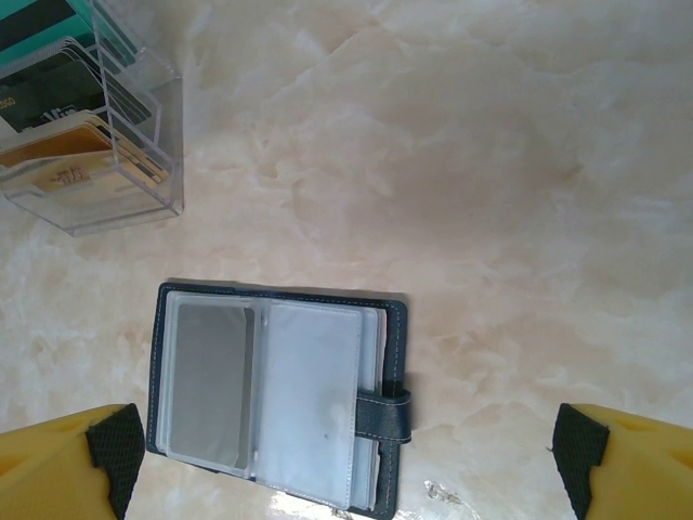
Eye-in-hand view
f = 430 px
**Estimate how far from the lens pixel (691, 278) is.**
Maybe 16.4 cm.

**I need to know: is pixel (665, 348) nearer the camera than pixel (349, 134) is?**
Yep

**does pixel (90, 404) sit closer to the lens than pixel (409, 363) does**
Nope

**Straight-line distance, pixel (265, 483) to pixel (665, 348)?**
Roughly 19.4 cm.

